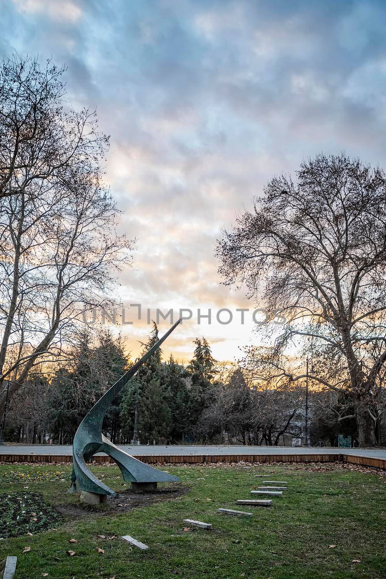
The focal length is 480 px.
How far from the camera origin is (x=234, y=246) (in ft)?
82.7

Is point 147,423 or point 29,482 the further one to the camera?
point 147,423

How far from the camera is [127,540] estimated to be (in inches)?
239

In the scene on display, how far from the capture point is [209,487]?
33.6ft

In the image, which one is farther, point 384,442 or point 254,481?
point 384,442

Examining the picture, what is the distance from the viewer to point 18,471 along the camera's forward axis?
12.3 m

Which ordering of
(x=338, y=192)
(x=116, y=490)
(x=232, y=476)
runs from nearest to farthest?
(x=116, y=490) < (x=232, y=476) < (x=338, y=192)

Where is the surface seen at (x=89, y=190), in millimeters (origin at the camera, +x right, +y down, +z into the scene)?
(-4855, -4613, 22545)

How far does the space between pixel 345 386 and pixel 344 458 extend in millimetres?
3013

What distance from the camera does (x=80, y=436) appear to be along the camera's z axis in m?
9.59

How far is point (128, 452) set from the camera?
721 inches

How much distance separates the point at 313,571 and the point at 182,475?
24.9 feet

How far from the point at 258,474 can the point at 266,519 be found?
18.2 feet

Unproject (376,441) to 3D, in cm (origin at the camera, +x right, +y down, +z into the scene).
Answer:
(1213, 1008, 3143)

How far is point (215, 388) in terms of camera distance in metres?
44.2

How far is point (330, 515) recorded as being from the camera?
7823 mm

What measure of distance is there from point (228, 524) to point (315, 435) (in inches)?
1606

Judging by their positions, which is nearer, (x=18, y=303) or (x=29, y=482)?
(x=29, y=482)

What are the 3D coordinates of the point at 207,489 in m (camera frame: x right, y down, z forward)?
(0.30, 4.27, 9.97)

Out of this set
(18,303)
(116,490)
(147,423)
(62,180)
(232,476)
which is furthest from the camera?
(147,423)

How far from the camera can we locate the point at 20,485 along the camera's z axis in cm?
1006

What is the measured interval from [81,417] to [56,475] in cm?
3308

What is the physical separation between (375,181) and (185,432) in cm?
3040
